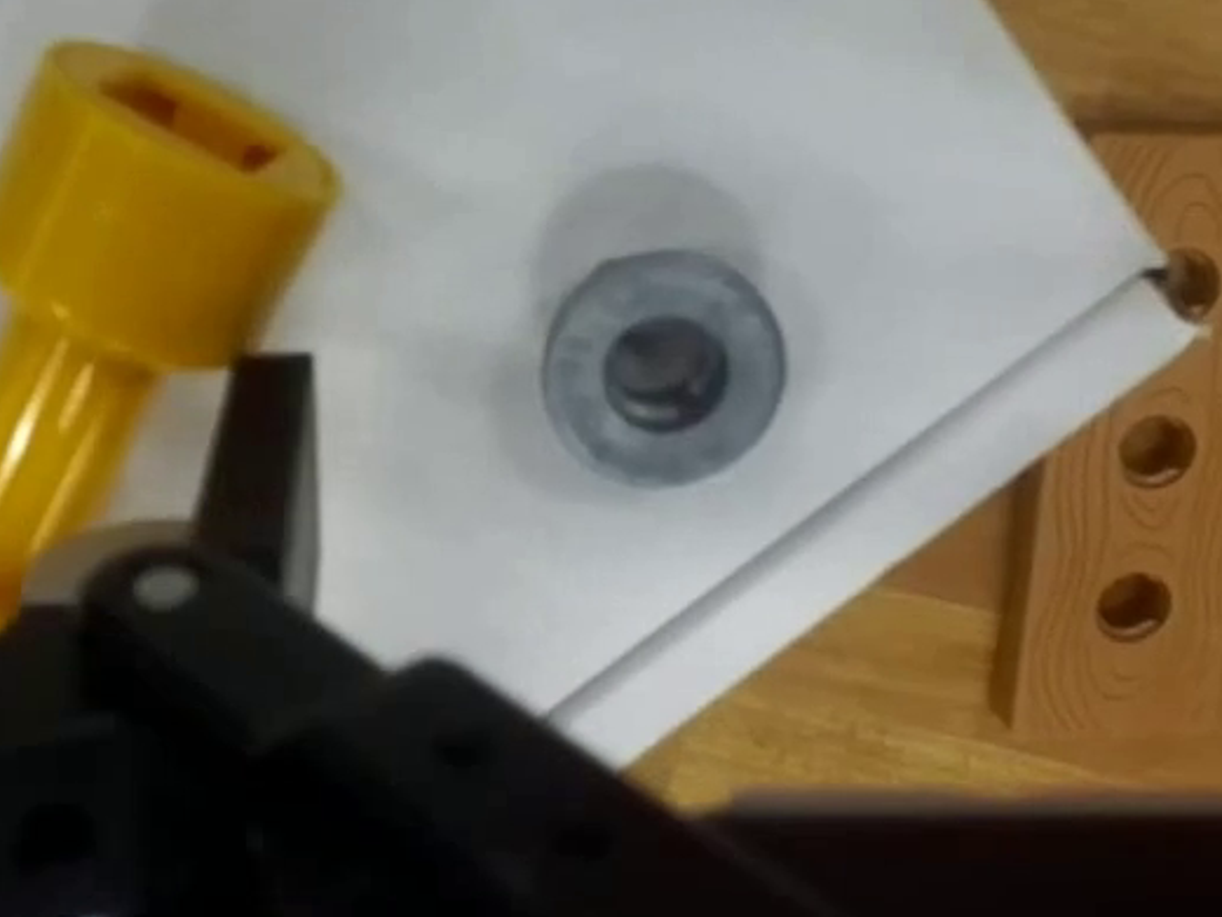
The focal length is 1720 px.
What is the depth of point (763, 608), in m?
0.19
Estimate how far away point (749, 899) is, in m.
0.08
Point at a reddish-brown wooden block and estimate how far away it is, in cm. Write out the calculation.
Position in the image: (1143, 524)
Endpoints: (1093, 755), (1193, 133)
Apparent size = √((1193 − 1093)² + (755 − 133)²) = 630 px
Real size ≈ 12.0 cm
Depth = focal length × real size / apparent size = 1720 × 12.0 / 630 = 32.8 cm
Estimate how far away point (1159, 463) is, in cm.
31.6
